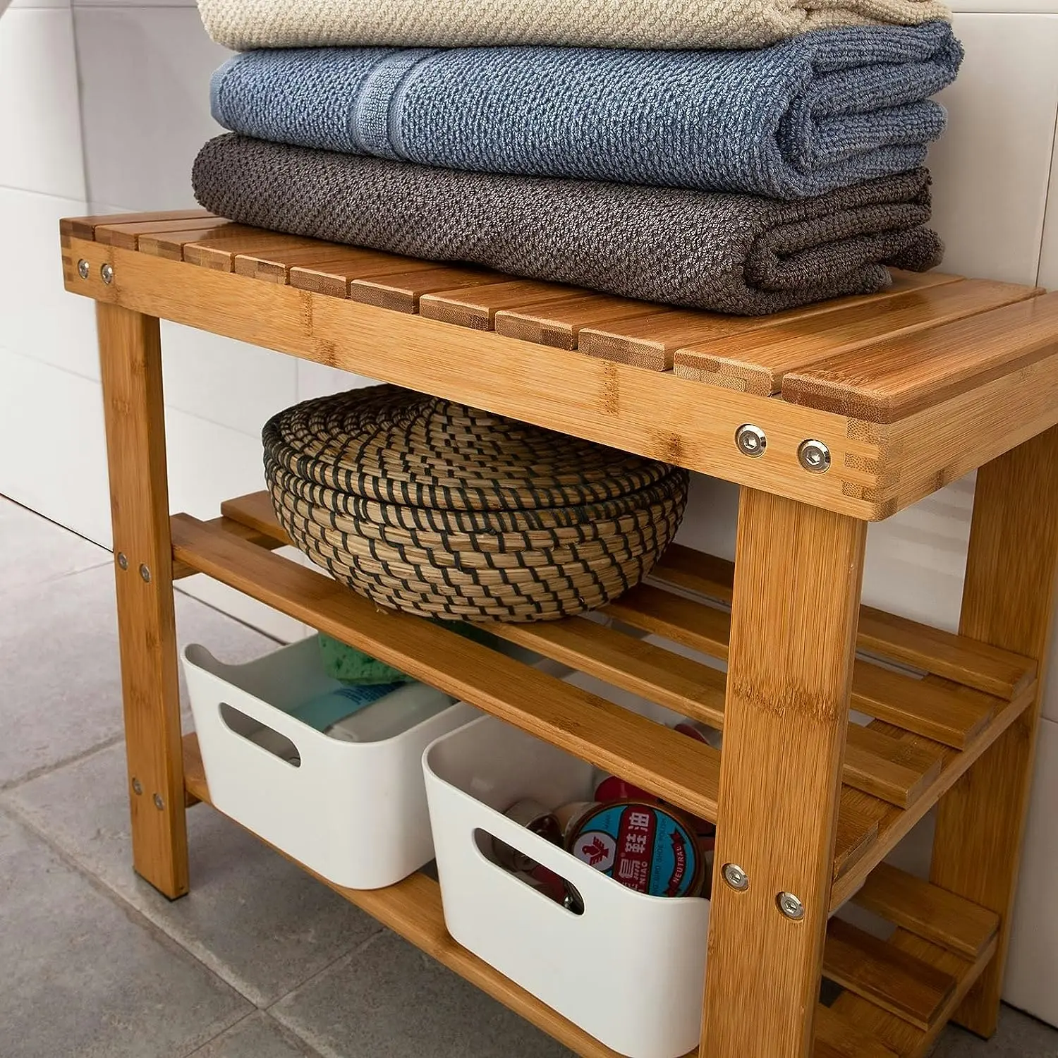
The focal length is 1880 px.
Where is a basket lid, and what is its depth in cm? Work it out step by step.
Position in the image: (448, 455)
Opposite edges: (264, 433), (664, 477)
Span in the image = sqrt((664 - 264)**2 + (477 - 433)**2) = 402 px
Physical span ~ 22.3 cm
Distance from the camera = focal length * physical span / span in the image = 1880 * 22.3 / 402 = 104.3 cm
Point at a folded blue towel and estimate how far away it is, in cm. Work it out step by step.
Position in the image: (613, 107)
Opposite edges: (211, 96), (941, 112)
Span in the image = sqrt((941 - 211)**2 + (112 - 96)**2) = 730 px
Physical span ~ 35.2 cm
Distance from the camera = focal length * physical span / span in the image = 1880 * 35.2 / 730 = 90.7 cm
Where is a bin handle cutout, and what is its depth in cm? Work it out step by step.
Position in the image: (529, 872)
Opposite edges: (473, 835), (583, 907)
Span in the image = sqrt((583 - 473)**2 + (907 - 835)**2) = 131 px
Physical span ~ 7.7 cm
Distance from the camera = focal length * physical span / span in the image = 1880 * 7.7 / 131 = 110.5 cm
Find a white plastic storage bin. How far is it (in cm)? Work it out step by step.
Position in the image: (330, 776)
Opposite edges: (184, 666), (427, 860)
Span in the image = sqrt((427 - 184)**2 + (860 - 666)**2) = 311 px
Physical span ~ 18.5 cm
Distance from the camera = focal length * physical span / span in the image = 1880 * 18.5 / 311 = 111.8 cm
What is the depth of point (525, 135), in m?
0.911
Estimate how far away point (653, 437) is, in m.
0.832
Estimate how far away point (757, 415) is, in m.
0.795
